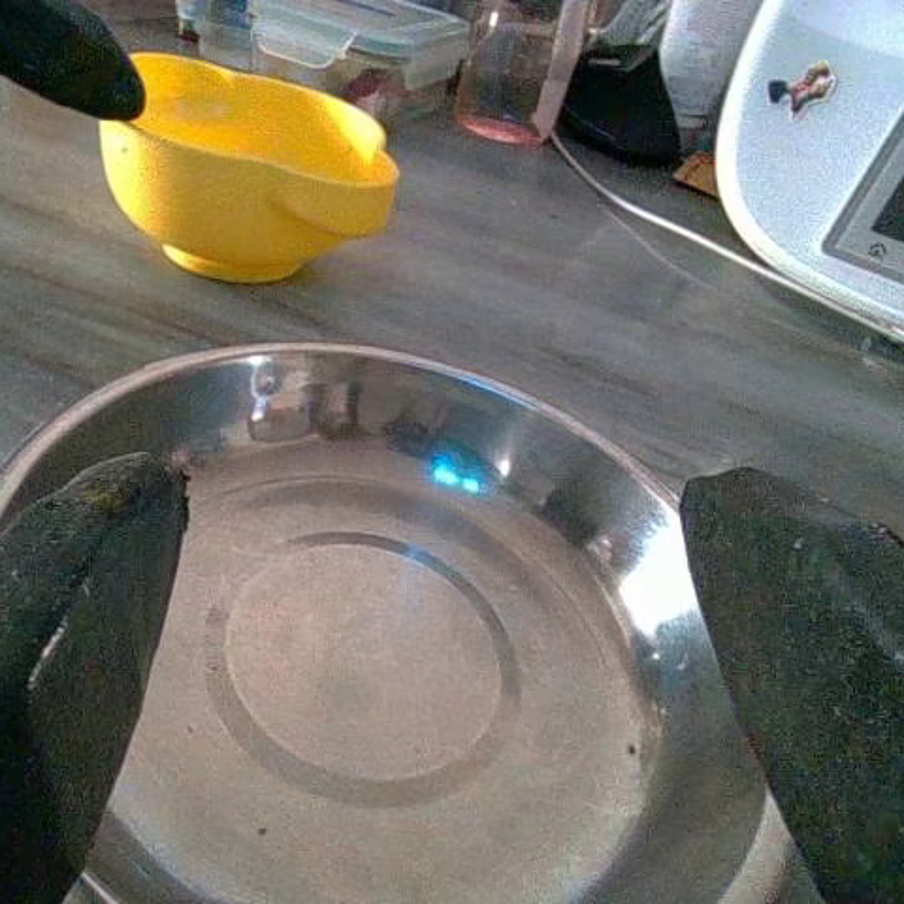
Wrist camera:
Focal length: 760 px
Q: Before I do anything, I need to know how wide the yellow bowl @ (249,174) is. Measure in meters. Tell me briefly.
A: The true width of the yellow bowl @ (249,174) is 0.099 m.
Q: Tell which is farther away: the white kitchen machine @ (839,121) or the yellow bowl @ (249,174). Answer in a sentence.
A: Of the white kitchen machine @ (839,121) and the yellow bowl @ (249,174), the one with the larger depth is the white kitchen machine.
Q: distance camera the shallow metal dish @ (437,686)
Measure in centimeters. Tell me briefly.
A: The depth of the shallow metal dish @ (437,686) is 16.6 cm.
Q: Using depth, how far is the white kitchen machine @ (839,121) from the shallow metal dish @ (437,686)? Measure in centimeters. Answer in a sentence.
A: Taking depth into account, the white kitchen machine @ (839,121) and the shallow metal dish @ (437,686) are 36.8 cm apart.
